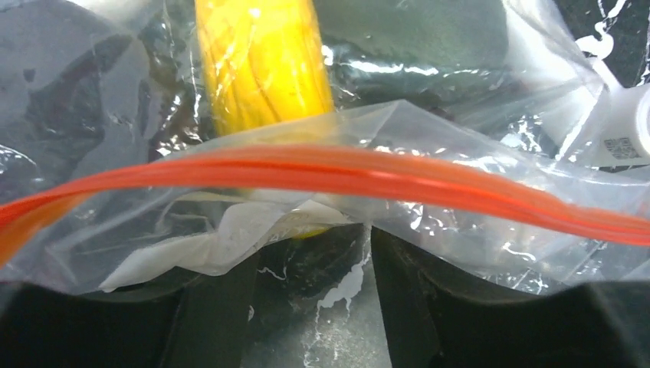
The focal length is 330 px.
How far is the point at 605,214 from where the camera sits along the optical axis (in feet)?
0.508

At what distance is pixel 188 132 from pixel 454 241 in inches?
5.11

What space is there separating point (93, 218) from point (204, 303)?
95mm

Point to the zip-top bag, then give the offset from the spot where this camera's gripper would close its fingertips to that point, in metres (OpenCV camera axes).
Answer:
(429, 222), offset (0.049, -0.003, -0.009)

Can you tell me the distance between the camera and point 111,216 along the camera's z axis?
0.142m

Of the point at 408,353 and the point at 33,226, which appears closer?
the point at 408,353

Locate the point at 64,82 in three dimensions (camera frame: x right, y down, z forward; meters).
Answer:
(-0.115, -0.048, 0.148)

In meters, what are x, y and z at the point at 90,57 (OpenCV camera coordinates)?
(-0.103, -0.058, 0.148)

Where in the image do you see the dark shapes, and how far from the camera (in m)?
(70, 92), 0.149 m

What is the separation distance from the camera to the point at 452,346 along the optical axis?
0.061 metres

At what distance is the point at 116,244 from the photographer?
144mm

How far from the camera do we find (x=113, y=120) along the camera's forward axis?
15.0cm

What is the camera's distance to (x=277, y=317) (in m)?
0.160

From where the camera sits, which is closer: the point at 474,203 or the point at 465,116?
the point at 474,203

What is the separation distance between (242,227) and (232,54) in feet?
0.205

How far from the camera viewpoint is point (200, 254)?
0.099 meters

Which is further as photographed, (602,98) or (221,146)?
(602,98)

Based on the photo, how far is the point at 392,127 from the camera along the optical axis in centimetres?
14.0

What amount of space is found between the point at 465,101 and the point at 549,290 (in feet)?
0.355
